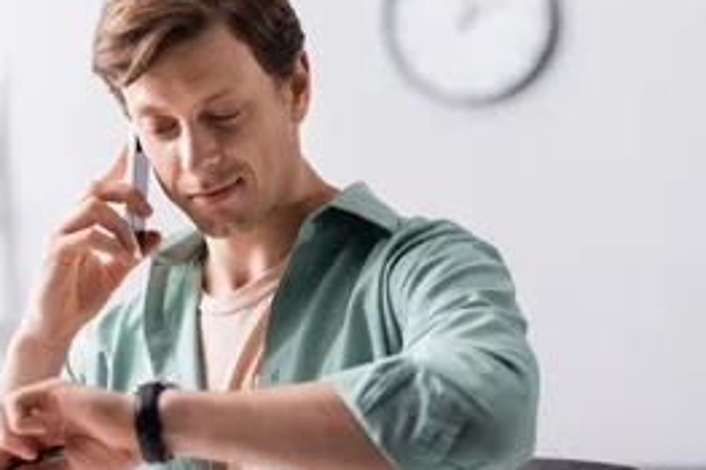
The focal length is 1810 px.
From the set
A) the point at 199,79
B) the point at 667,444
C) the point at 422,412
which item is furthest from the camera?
the point at 667,444

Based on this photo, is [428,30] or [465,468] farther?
[428,30]

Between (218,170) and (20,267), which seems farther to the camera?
(20,267)

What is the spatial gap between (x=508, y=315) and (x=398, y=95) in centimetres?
278

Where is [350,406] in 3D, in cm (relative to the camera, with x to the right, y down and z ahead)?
(0, 13, 132)

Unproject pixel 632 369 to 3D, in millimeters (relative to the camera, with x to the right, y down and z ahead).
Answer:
(629, 303, 4105)

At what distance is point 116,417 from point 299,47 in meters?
0.55

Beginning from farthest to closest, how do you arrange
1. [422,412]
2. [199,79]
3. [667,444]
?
[667,444], [199,79], [422,412]

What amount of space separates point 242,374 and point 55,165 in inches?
111

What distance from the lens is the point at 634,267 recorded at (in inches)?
162

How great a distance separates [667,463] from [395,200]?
0.87m

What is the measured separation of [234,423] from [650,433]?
2.89 meters

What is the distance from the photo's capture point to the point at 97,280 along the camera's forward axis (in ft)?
5.43

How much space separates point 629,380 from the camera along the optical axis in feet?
13.5

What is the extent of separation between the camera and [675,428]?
4078 mm

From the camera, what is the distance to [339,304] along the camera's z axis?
1.71 meters

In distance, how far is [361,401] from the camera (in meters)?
1.32

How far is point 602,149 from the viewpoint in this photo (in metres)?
4.14

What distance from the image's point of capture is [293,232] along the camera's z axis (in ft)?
5.87

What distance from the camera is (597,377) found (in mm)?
4124

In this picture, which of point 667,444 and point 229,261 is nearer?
point 229,261

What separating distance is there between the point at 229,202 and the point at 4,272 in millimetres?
2934

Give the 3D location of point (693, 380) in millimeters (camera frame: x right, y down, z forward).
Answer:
(760, 324, 4068)
